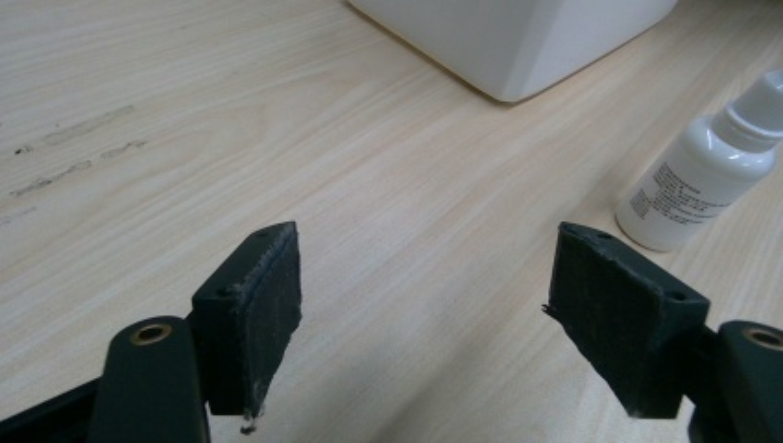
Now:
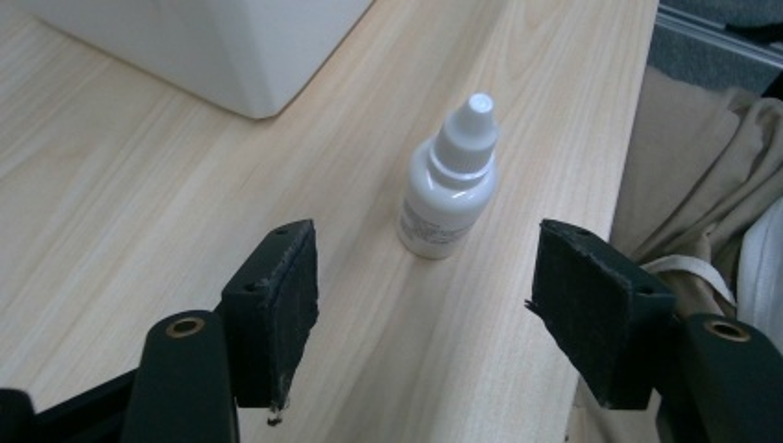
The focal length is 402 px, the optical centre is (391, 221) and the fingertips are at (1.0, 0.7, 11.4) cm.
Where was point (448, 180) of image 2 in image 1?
[742, 134]
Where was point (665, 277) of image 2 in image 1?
out of view
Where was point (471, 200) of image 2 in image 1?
[758, 165]
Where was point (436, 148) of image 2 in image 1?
[738, 102]
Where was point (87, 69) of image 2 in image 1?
[368, 38]
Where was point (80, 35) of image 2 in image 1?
[374, 14]
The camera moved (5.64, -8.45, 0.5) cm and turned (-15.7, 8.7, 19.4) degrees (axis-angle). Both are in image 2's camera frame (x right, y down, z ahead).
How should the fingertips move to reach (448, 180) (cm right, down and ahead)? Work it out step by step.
Match in image 1: (742, 134)
Lens distortion: small
With the camera's turn undone = (742, 134) rotated by (15.7, -8.7, -19.4) degrees = (620, -83)
Shift in y = -83 − 180 = -263 px
Pixels from centre = -83 − 221 = -304 px
Depth = (focal length × move down − pixels from centre × move ahead) ÷ shift = (402 × (-8.45) − (-304) × 0.5) ÷ (-263) = (-3396.9 − (-152)) ÷ (-263) = -3244.9 ÷ (-263) = 12.3 cm
Right of the camera = (x − centre x) × depth ÷ focal length = (448 − 391) × 12.3 ÷ 402 = 1.7 cm
Down from the camera = (y − centre y) × depth ÷ focal length = (180 − 221) × 12.3 ÷ 402 = -1.3 cm
From the fingertips = (right, down, depth) − fingertips = (1.7, -1.3, 12.3) − (1.0, 0.7, 11.4) = (0.7, -2.0, 0.9) cm
If I closed now, would that point be between the fingertips? no
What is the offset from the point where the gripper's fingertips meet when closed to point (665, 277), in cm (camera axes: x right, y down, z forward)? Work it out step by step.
Match in image 1: out of view, so can't triangulate
Depth by eye ≈ 29.4 cm
Right of the camera ≈ 20.2 cm
Down from the camera ≈ 4.2 cm
From the fingertips = (right, down, depth) − fingertips = (20.2, 4.2, 29.4) − (1.0, 0.7, 11.4) = (19.2, 3.5, 18.0) cm
If I closed now, would that point be between the fingertips? no
